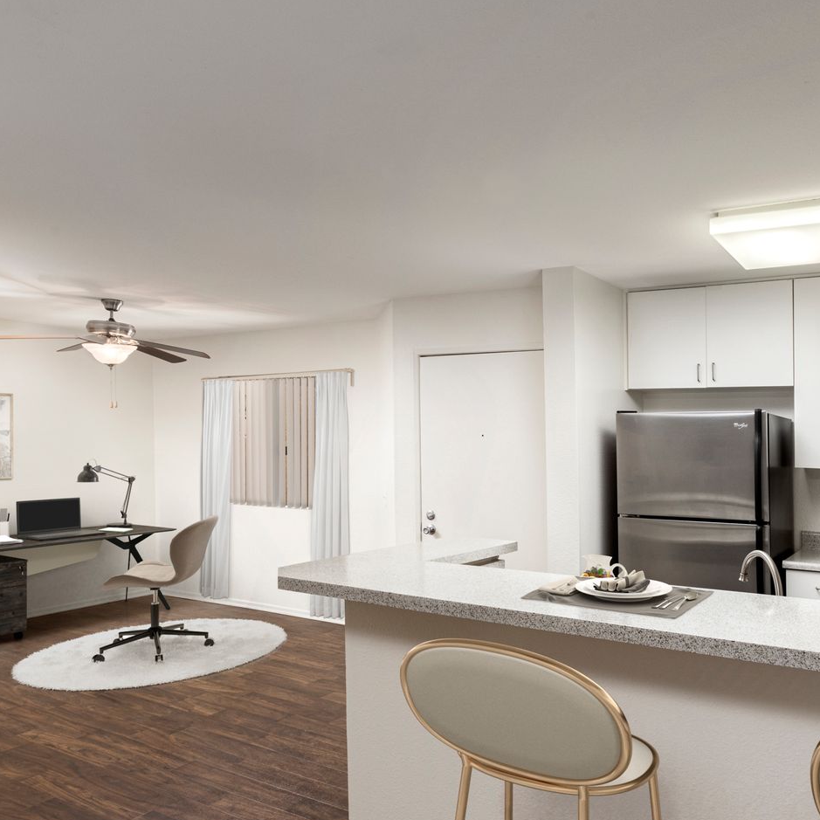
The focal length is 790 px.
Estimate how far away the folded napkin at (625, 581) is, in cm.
207.6
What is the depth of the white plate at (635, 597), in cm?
203.5
